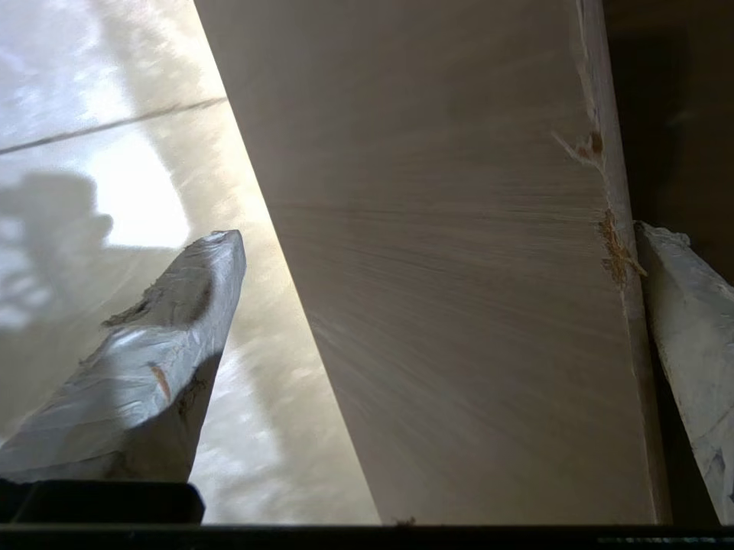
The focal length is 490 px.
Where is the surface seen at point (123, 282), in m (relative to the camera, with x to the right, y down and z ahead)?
(-0.187, 0.006, 0.390)

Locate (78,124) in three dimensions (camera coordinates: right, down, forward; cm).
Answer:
(-20.4, -10.7, 36.0)

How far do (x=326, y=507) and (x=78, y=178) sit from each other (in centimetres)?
36.1

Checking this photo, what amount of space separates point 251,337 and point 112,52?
238 mm

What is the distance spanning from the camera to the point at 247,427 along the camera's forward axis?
1.441ft

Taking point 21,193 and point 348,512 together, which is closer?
point 21,193

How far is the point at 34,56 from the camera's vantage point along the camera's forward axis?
1.128 feet

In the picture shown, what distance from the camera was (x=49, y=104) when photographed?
1.154ft

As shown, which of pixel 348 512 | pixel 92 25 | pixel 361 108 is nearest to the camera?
pixel 361 108

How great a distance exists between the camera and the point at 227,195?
400 mm

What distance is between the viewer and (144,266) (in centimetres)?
39.4

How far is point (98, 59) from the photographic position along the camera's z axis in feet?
1.167

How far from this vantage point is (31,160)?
0.354 meters

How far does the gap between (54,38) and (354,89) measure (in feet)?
0.968

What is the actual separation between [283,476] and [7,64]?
385 mm

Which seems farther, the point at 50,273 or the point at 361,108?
the point at 50,273

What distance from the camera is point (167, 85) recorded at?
1.219 ft

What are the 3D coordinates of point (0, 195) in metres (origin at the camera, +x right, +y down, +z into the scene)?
(-0.253, -0.055, 0.352)

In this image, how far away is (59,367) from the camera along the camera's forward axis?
39.4 centimetres

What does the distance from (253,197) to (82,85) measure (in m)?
0.140

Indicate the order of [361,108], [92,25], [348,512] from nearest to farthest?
[361,108]
[92,25]
[348,512]

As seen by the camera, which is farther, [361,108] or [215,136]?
[215,136]

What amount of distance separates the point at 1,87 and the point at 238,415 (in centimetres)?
29.7
